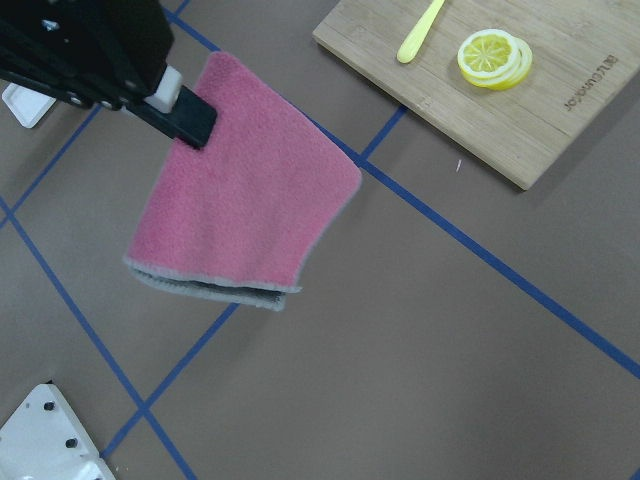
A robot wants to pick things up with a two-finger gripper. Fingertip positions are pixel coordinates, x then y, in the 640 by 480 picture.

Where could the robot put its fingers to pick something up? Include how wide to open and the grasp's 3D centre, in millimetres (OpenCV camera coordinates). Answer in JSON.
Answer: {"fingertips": [[450, 70], [540, 59]], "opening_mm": 90, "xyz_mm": [184, -184, 492]}

